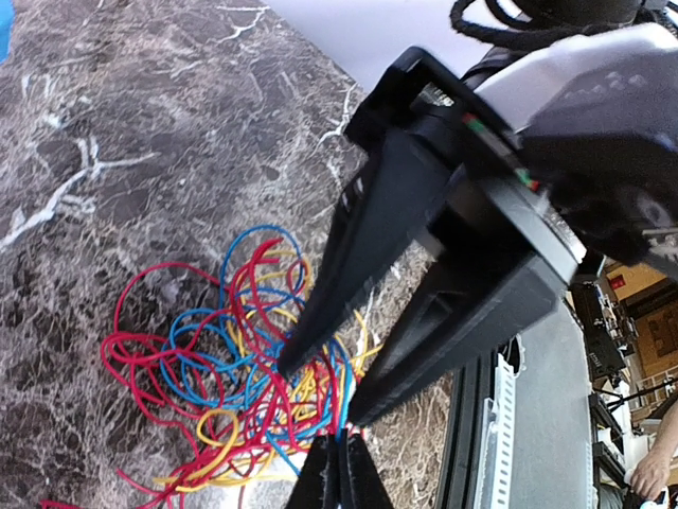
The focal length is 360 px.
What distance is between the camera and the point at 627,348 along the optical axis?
2.92 metres

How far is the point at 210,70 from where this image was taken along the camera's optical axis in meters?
0.29

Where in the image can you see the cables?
(213, 362)

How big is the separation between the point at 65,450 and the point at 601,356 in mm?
3880

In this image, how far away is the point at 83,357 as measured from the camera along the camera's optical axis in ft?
0.46

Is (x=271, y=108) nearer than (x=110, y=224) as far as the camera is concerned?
No

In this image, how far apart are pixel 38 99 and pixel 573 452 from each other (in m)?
0.77

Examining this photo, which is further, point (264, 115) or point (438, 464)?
point (264, 115)

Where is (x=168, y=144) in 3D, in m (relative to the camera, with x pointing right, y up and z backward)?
(-0.112, 0.077, -0.227)

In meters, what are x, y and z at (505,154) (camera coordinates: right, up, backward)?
(0.052, 0.030, -0.096)

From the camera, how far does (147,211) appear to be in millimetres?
197

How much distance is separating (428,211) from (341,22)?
53.2 cm

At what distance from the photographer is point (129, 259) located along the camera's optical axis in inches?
6.98

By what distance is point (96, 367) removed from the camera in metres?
0.14

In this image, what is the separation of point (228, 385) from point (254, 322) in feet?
0.14

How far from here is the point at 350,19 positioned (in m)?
0.48

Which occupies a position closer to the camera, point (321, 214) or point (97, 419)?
point (97, 419)

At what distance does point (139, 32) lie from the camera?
0.827 ft
